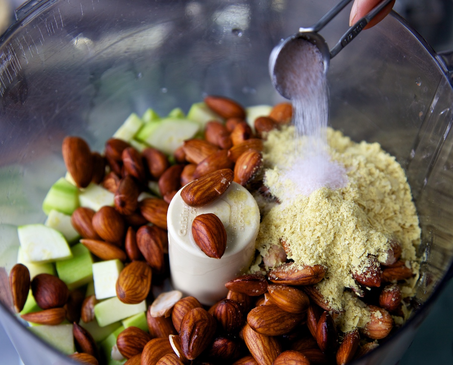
The width of the white plastic center hub is 3.7 centimeters.
The whole almond at pixel (x=296, y=274) is at a depth of 23.8 centimeters.
The chopped green apple chunk at pixel (x=171, y=134) is approximately 1.6 centimeters in width.
Tip to tip, the whole almond at pixel (x=296, y=274) measures about 2.2 centimeters.
Weighing the chopped green apple chunk at pixel (x=171, y=134) against the white plastic center hub for camera distance, the nearer is the white plastic center hub.
